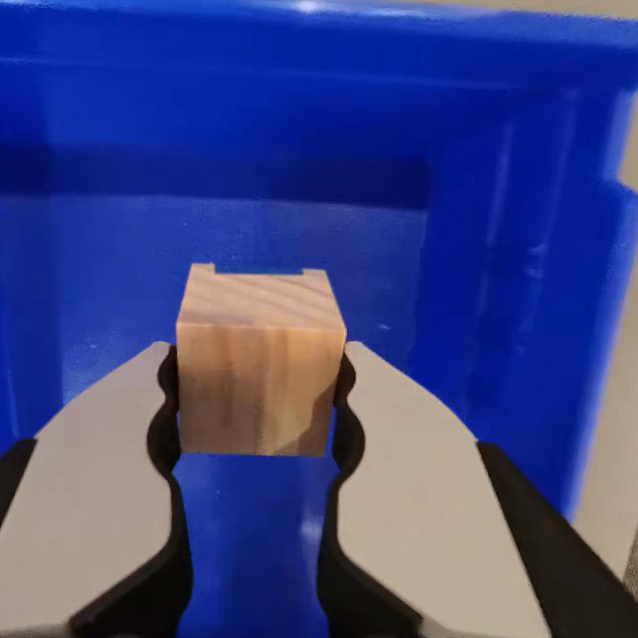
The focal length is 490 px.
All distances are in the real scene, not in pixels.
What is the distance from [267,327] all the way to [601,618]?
7.5 cm

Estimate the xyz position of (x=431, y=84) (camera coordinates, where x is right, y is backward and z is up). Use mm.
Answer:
(28, -147, 61)

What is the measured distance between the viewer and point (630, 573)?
117.0 cm

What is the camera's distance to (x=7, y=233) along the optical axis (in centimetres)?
19.9

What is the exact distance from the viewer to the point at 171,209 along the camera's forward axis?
0.690 feet

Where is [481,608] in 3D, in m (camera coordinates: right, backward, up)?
(0.021, -0.063, -0.038)

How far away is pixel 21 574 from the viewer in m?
0.06

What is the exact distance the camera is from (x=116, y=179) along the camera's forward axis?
204 millimetres

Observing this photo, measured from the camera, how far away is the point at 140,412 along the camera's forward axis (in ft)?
0.30

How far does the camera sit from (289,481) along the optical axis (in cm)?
23.7

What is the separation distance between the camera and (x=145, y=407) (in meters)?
0.09

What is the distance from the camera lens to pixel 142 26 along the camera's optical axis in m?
0.12

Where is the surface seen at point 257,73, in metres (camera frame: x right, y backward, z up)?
(-0.018, -0.138, 0.063)
